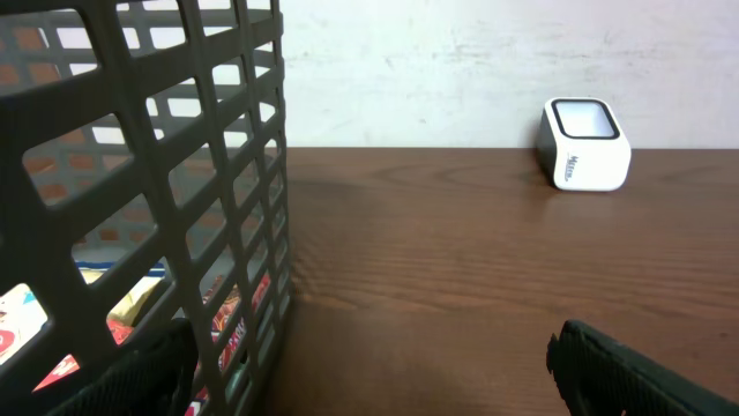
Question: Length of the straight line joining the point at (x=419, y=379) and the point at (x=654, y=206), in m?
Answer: Roughly 0.367 meters.

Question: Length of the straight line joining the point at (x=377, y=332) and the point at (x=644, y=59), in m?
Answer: Roughly 0.532 meters.

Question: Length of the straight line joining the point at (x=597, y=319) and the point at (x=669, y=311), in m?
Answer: Roughly 0.063 meters.

